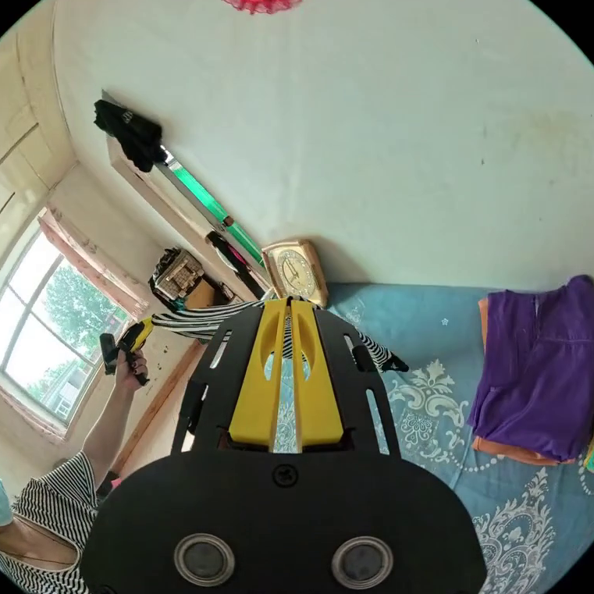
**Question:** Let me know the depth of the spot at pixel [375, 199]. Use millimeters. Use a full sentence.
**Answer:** Measured from the camera, the spot at pixel [375, 199] is 582 millimeters away.

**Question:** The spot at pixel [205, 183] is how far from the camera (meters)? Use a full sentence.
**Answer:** From where the picture was taken, the spot at pixel [205, 183] is about 0.975 meters away.

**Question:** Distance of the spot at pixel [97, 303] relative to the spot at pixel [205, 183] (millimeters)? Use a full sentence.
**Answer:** The estimated distance from the spot at pixel [97, 303] to the spot at pixel [205, 183] is 2643 millimeters.

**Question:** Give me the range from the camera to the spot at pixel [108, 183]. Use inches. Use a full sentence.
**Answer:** The estimated depth of the spot at pixel [108, 183] from the camera is 68.0 inches.

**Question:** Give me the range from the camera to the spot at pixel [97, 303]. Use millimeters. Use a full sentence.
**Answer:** The z-distance from the camera to the spot at pixel [97, 303] is 2203 millimeters.

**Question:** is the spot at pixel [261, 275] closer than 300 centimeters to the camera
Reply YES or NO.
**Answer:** YES

